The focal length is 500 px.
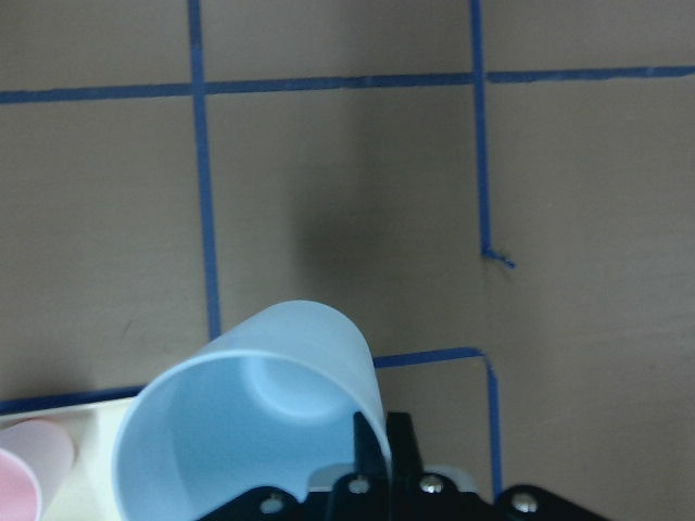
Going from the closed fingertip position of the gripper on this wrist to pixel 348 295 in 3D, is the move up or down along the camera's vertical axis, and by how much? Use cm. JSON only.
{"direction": "up", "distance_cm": 2.7}

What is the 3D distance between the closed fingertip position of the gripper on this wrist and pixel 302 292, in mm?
277

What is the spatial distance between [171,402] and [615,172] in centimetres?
45.8

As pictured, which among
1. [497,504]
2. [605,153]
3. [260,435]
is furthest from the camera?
[605,153]

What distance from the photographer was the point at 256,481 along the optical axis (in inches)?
7.23

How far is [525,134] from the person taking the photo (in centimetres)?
46.3

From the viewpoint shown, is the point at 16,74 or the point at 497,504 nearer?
the point at 497,504

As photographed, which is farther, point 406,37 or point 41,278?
point 406,37

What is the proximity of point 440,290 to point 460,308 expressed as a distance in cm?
2.6

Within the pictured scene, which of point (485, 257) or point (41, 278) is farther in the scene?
point (485, 257)

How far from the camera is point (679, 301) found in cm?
49.0

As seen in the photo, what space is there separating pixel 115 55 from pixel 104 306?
0.667 ft

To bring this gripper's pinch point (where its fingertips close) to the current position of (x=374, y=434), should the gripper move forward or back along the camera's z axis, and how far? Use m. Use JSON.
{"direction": "back", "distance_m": 0.020}

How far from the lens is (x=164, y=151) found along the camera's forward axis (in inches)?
16.22

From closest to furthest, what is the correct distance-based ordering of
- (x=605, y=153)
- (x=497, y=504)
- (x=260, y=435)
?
(x=497, y=504) < (x=260, y=435) < (x=605, y=153)

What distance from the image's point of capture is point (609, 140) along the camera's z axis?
1.564ft

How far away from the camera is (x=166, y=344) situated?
1.353 feet

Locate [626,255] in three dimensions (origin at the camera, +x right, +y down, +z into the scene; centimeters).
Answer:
(26.2, -0.4, 48.0)

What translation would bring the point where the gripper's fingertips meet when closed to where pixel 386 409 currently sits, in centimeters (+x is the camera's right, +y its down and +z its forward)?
(1.8, 7.3, 28.0)

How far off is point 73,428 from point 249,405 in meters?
0.28

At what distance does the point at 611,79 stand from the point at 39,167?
511 millimetres

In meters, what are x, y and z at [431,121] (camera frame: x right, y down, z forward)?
(0.071, -0.124, 0.448)

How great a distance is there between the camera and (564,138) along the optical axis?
46.9 cm

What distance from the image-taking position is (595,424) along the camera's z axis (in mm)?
476

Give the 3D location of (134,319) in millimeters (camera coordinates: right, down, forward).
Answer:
(-177, 49, 408)

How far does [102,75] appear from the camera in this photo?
40.4cm
